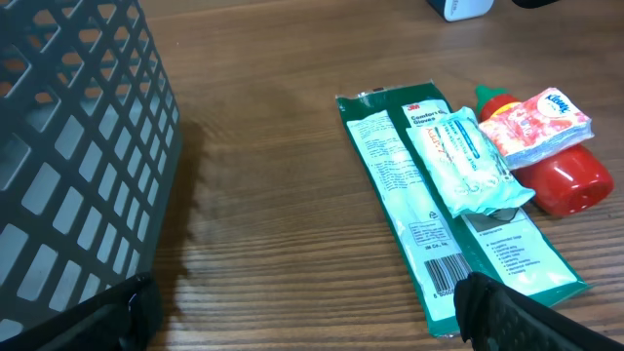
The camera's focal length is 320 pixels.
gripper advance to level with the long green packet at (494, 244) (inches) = 6.2
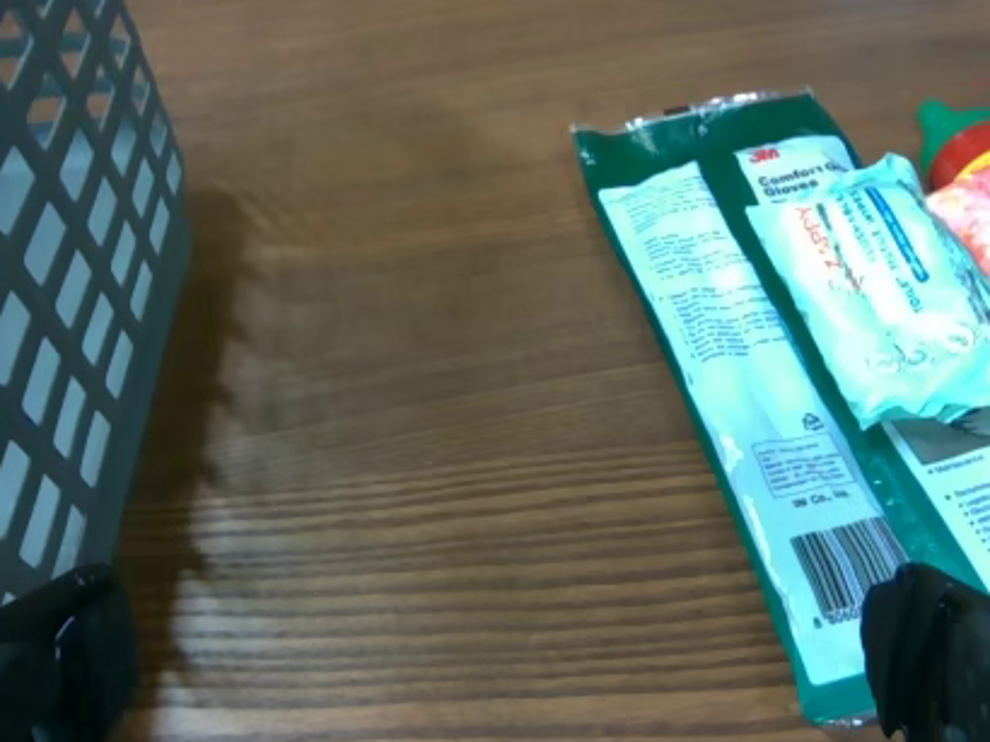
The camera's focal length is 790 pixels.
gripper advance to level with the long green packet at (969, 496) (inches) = 6.1
